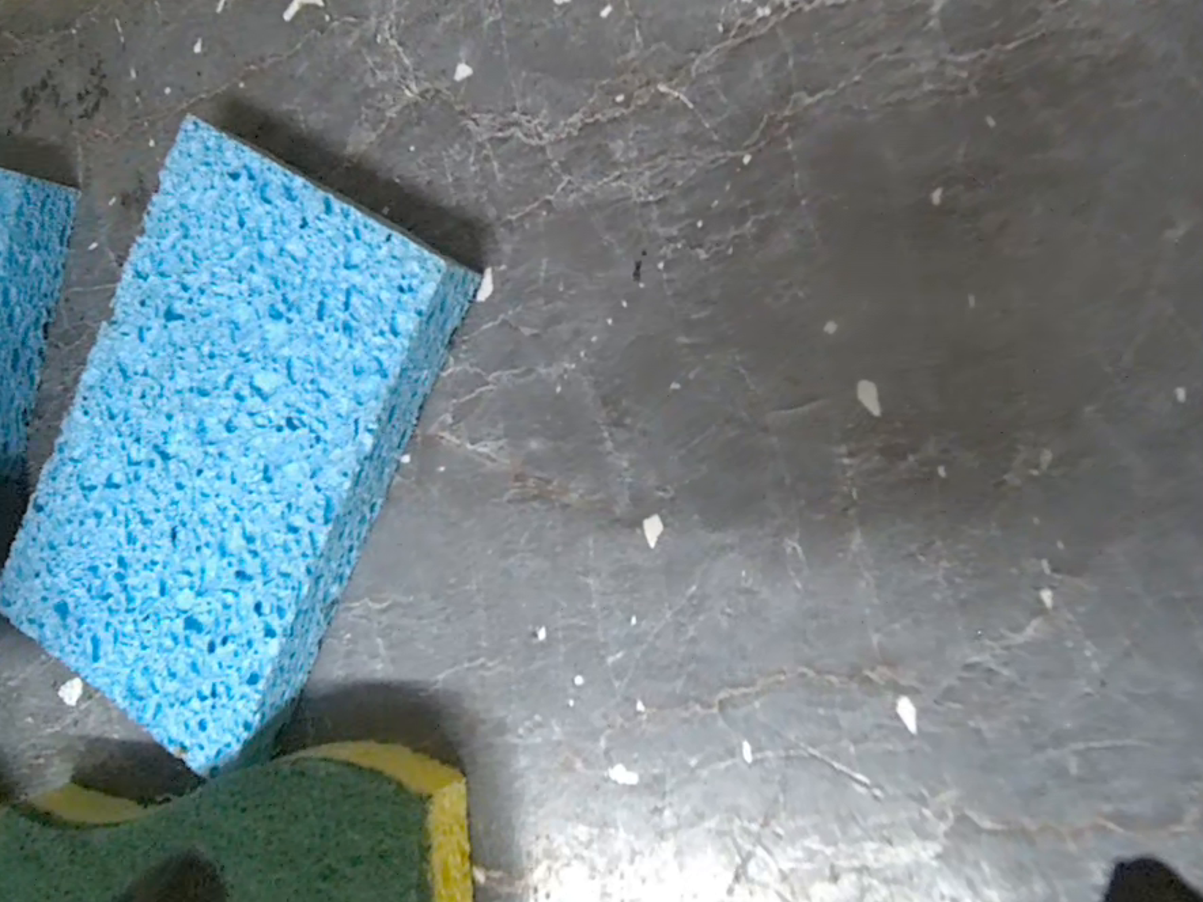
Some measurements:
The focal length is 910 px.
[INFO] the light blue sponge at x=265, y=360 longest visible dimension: 4.7 inches.
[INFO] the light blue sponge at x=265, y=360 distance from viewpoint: 7.9 inches.
